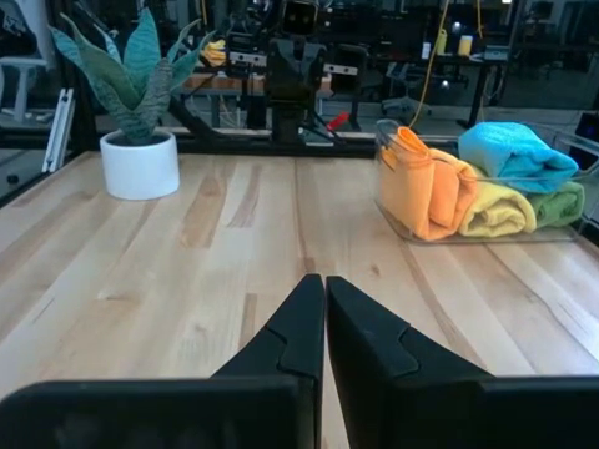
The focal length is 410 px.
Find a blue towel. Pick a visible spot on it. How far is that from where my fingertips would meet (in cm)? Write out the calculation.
Where the fingertips would meet: pixel (335, 293), depth ≈ 10.9 cm
Blue towel: pixel (501, 145), depth ≈ 45.8 cm
Forward = object depth - fingertip depth = 45.8 - 10.9 = 34.9 cm
Right of the fingertips ≈ 22.2 cm
Down from the fingertips ≈ -10.8 cm
Total distance = sqrt(forward^2 + right^2 + down^2) = sqrt(34.9^2 + 22.2^2 + (-10.8)^2) = 42.7 cm
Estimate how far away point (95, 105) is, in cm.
72.4
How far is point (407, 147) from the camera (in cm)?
45.5
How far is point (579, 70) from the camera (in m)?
3.826
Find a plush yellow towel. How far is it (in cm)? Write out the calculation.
Position in the image: (501, 213)
Edge pixels: (497, 236), (500, 184)
Size in pixels = sqrt((500 - 497)^2 + (236 - 184)^2) = 52 px
True size ≈ 6.3 cm
Distance from the camera = focal length * true size / size in pixels = 410 * 6.3 / 52 = 49.7 cm
